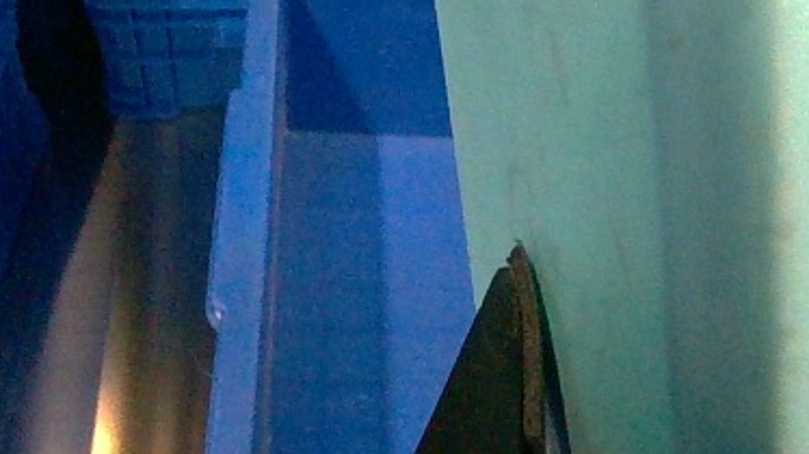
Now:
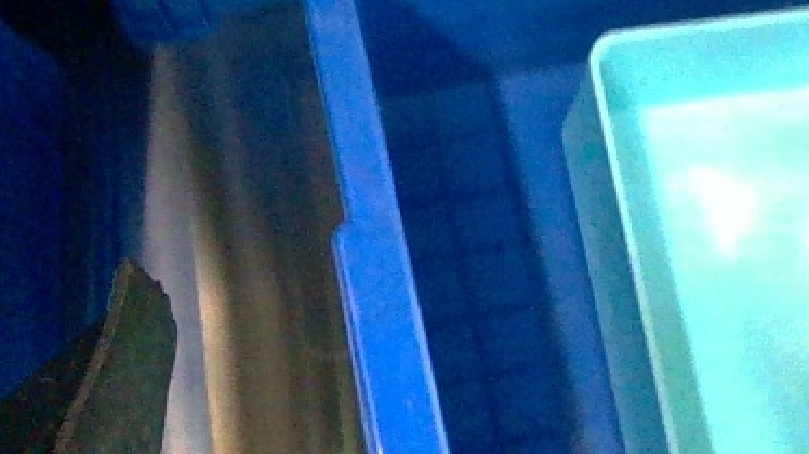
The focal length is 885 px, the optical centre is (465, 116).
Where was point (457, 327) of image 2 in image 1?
[318, 290]
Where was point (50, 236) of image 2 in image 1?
[2, 237]
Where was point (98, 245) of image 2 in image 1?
[39, 253]
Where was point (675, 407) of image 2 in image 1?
hidden
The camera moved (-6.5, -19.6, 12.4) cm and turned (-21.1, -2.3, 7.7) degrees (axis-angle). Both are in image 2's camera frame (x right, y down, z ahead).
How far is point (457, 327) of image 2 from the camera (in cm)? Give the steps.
Same point in image 1: (318, 290)
Lens distortion: small
Without the rotation = (318, 290) rotated by (21.1, 2.3, -7.7) degrees = (358, -23)
Parallax in y = -23 - 327 = -350 px
Pixels from centre = -23 - 116 = -139 px
Depth = (focal length × move down - pixels from centre × move ahead) / parallax = (885 × (-19.6) - (-139) × 12.4) / (-350) = (-17346 - (-1723.6)) / (-350) = -15622.4 / (-350) = 44.6 cm
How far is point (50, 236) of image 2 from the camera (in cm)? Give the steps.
Same point in image 1: (2, 237)
Lens distortion: small
Without the rotation = (2, 237) rotated by (21.1, 2.3, -7.7) degrees = (42, -33)
Parallax in y = -33 - 236 = -269 px
Pixels from centre = -33 - 116 = -149 px
Depth = (focal length × move down - pixels from centre × move ahead) / parallax = (885 × (-19.6) - (-149) × 12.4) / (-269) = (-17346 - (-1847.6)) / (-269) = -15498.4 / (-269) = 57.6 cm
